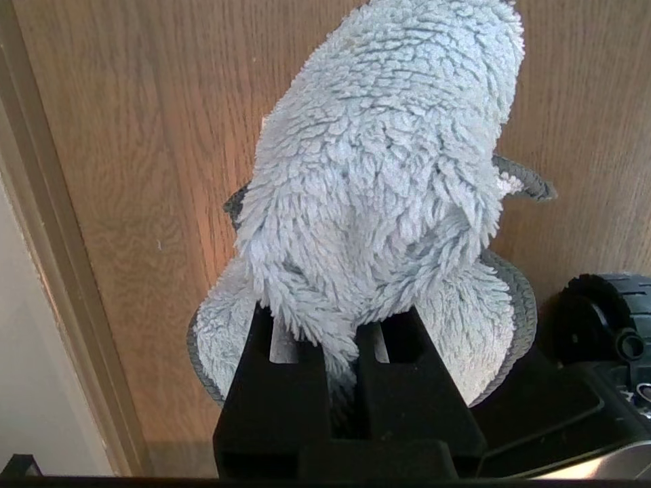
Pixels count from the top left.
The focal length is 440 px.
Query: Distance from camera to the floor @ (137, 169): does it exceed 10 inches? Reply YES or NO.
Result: YES
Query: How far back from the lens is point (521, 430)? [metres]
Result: Somewhere near 0.344 metres.
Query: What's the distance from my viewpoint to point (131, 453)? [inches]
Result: 23.9 inches, roughly.
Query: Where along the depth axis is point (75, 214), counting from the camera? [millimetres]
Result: It's about 464 millimetres away.
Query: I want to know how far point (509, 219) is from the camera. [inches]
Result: Estimated at 20.2 inches.
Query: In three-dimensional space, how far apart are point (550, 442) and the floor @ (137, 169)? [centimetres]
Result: It comes to 43.7 centimetres.
